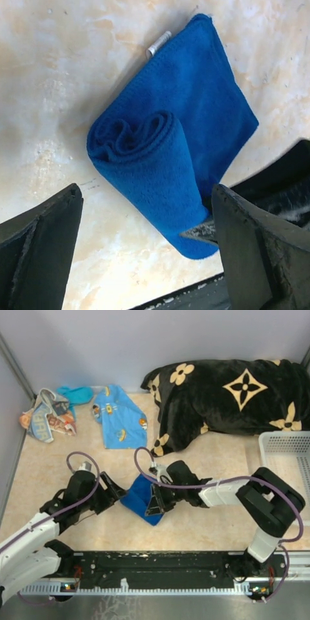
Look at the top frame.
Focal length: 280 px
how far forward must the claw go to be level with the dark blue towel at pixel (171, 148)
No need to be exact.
around 0.03 meters

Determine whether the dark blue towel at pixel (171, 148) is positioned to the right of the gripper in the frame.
yes

